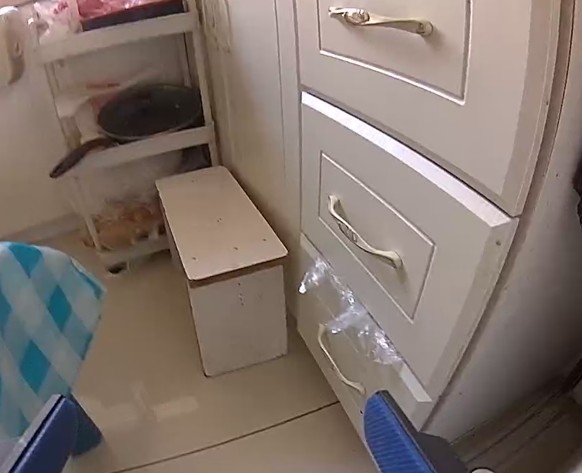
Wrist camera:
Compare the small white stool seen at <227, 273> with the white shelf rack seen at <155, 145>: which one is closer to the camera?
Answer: the small white stool
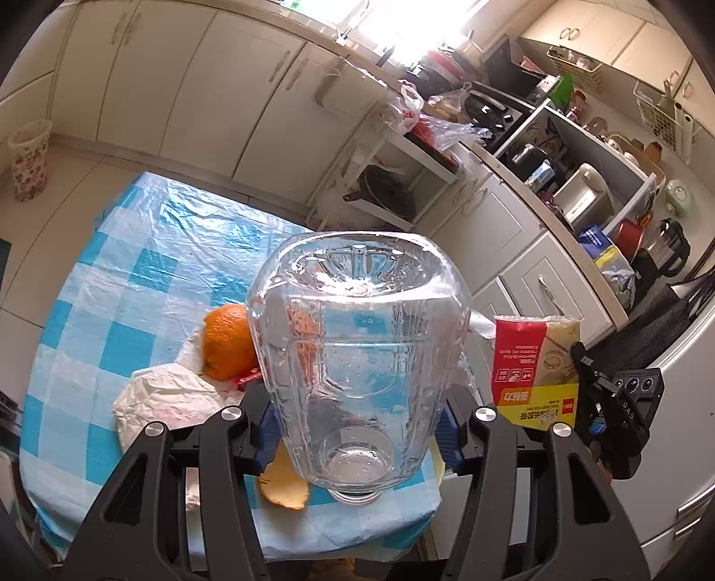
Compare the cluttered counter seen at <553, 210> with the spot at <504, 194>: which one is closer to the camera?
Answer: the cluttered counter seen at <553, 210>
